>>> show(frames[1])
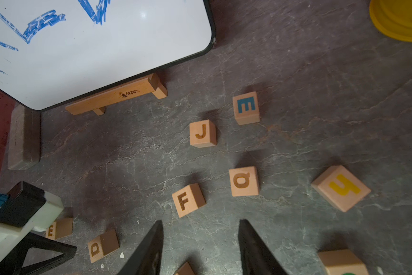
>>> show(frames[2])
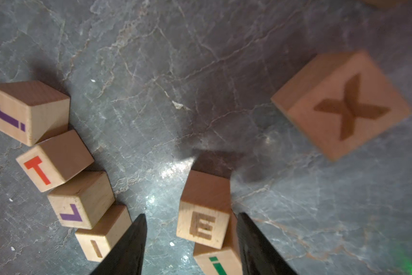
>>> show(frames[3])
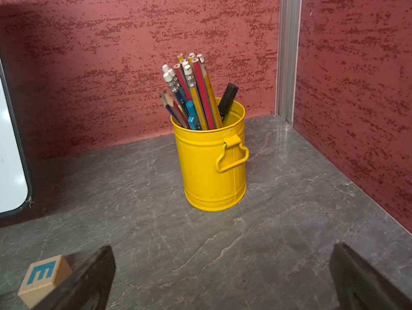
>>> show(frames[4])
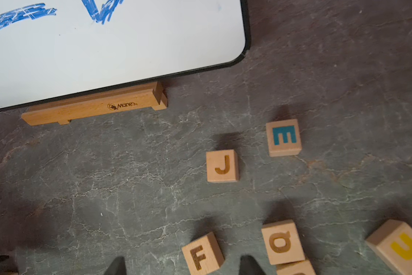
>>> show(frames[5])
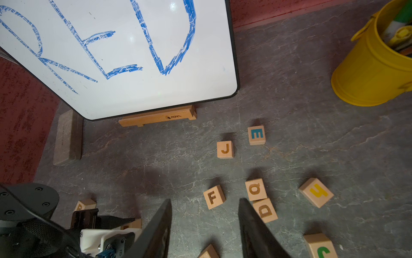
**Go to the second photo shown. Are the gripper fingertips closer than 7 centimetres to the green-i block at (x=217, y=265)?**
Yep.

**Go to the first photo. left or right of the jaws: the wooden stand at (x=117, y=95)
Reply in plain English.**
That's left.

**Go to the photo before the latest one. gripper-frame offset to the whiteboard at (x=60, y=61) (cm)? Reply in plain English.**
Go 13.3 centimetres left, 3.2 centimetres up and 21.1 centimetres forward.

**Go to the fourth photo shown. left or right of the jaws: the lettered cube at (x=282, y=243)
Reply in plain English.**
From what I can see, right.

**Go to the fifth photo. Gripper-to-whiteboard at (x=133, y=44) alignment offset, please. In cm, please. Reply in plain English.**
You'd go 11.6 centimetres left and 9.3 centimetres up.

